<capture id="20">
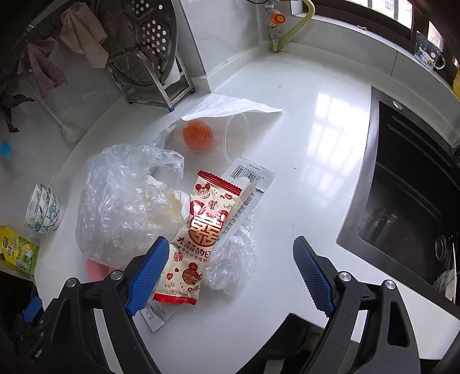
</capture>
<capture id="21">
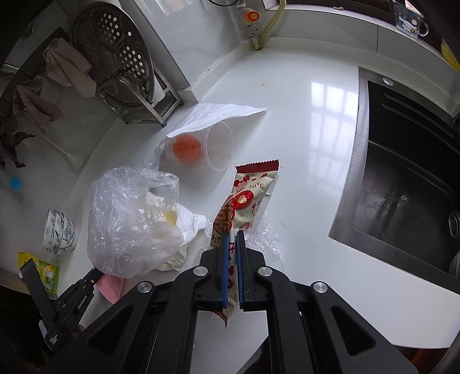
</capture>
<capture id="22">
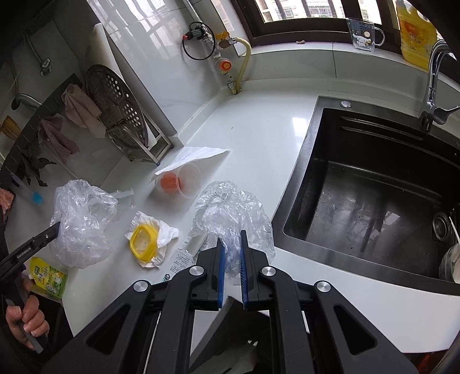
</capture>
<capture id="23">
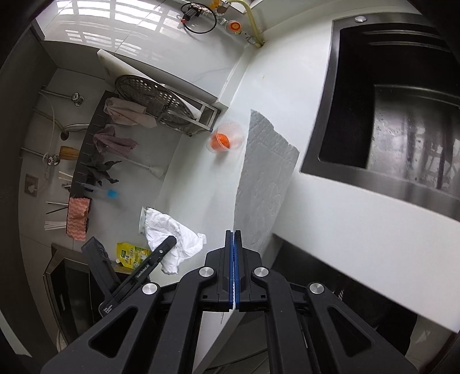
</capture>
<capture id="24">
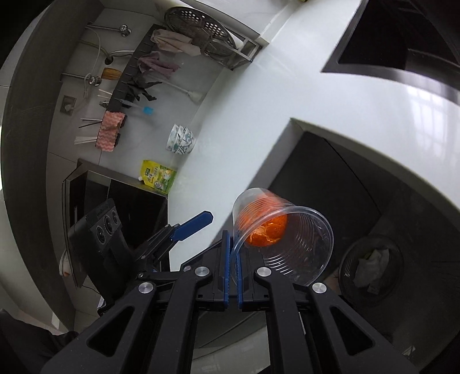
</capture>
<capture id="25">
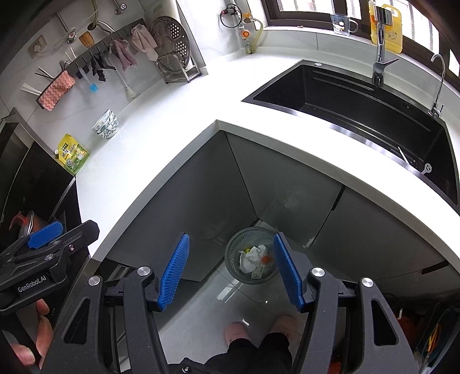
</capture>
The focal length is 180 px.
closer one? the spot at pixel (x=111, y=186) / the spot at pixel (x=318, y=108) The spot at pixel (x=111, y=186).
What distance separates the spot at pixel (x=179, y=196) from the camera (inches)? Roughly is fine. 19 inches.
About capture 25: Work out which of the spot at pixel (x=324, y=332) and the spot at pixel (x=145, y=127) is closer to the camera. The spot at pixel (x=324, y=332).
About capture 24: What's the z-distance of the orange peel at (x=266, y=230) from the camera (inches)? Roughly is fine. 6 inches.
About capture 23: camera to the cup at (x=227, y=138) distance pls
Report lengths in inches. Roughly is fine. 17 inches.
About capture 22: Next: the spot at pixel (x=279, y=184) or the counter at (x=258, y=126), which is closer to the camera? The spot at pixel (x=279, y=184).
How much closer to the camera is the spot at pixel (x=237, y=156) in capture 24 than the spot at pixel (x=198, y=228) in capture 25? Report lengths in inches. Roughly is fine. 11 inches.
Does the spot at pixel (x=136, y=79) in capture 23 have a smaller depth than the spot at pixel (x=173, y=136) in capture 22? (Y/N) Y.
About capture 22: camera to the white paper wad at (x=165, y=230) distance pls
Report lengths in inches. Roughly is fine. 12 inches.
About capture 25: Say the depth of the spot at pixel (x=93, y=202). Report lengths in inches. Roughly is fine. 17 inches.
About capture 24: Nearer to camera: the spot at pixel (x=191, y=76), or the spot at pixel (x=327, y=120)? The spot at pixel (x=327, y=120).
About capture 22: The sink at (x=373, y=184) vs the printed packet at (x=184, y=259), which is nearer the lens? The printed packet.
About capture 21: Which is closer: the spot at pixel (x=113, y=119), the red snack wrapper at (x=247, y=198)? The red snack wrapper at (x=247, y=198).
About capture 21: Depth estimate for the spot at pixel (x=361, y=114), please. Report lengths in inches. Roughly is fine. 9 inches.
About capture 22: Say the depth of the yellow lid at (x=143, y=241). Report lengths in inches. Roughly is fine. 13 inches.
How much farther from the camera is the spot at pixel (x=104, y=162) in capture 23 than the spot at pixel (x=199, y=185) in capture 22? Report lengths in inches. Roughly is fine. 7 inches.
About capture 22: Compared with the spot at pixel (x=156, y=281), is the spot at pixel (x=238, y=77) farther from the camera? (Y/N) Y.
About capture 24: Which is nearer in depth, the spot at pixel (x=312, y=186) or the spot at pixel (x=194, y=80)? The spot at pixel (x=312, y=186).
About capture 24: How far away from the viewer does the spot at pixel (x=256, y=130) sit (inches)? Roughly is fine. 13 inches.
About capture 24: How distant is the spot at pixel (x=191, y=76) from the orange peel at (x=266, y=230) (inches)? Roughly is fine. 30 inches.
